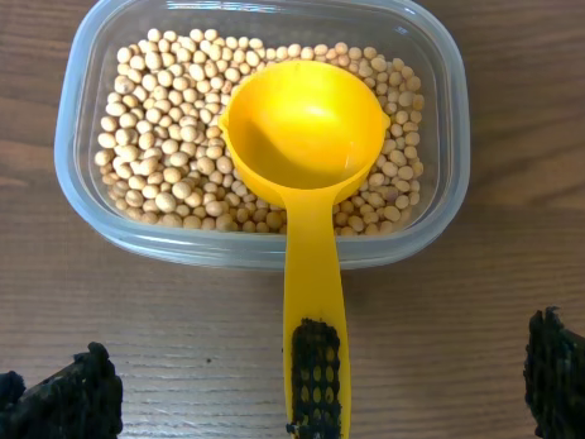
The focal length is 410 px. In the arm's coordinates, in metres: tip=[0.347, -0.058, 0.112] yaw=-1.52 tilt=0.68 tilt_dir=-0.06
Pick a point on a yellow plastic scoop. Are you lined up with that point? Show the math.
Yellow plastic scoop: pixel (303, 119)
Spot straight below the gripper: (294, 362)
Error right in the picture ≈ 0.003 m
Error up in the picture ≈ 0.104 m
Picture right, in the arm's axes = (cos(yaw), sin(yaw)) = (cos(-1.52), sin(-1.52)) = (0.051, -0.999)
Picture up, in the arm's axes = (-sin(yaw), cos(yaw)) = (0.999, 0.051)
Move = error right · picture right + error up · picture up = 0.003 · (0.051, -0.999) + 0.104 · (0.999, 0.051) = (0.104, 0.002) m
New position = tip + move = (0.347, -0.058) + (0.104, 0.002) = (0.451, -0.056) m
Length of the move = √(0.104² + 0.002²) = 0.104 m
Lined up (within 0.02 m)? 0.104 ≥ 0.02, so no
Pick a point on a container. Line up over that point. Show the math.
Container: pixel (391, 25)
Spot straight below the gripper: (294, 362)
Error right in the picture ≈ 0.041 m
Error up in the picture ≈ 0.143 m
Picture right, in the arm's axes = (cos(yaw), sin(yaw)) = (cos(-1.52), sin(-1.52)) = (0.051, -0.999)
Picture up, in the arm's axes = (-sin(yaw), cos(yaw)) = (0.999, 0.051)
Move = error right · picture right + error up · picture up = 0.041 · (0.051, -0.999) + 0.143 · (0.999, 0.051) = (0.145, -0.034) m
New position = tip + move = (0.347, -0.058) + (0.145, -0.034) = (0.492, -0.092) m
Length of the move = √(0.145² + (-0.034)²) = 0.149 m
Lined up to begin with (within 0.02 m)? 0.149 ≥ 0.02, so no
